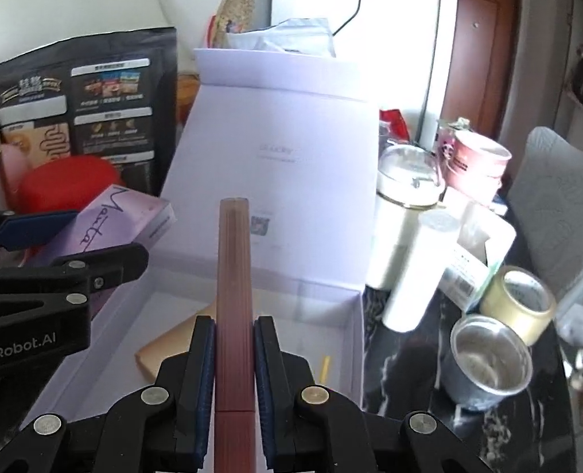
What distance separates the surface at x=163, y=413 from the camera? roughly 66 mm
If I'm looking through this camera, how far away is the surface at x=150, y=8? roughly 491 mm
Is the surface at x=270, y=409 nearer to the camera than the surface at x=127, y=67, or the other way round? the surface at x=270, y=409
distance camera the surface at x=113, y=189 roughly 187 mm
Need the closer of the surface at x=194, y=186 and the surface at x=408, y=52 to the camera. the surface at x=194, y=186
